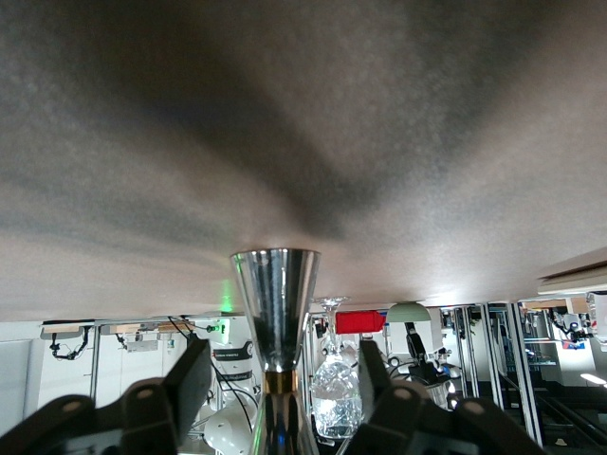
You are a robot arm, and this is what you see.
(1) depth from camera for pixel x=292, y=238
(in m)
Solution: Around 0.128 meters.
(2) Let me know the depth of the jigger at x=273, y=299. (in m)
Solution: Around 0.150 meters.
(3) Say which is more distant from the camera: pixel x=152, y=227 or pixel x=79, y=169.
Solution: Pixel x=152, y=227.
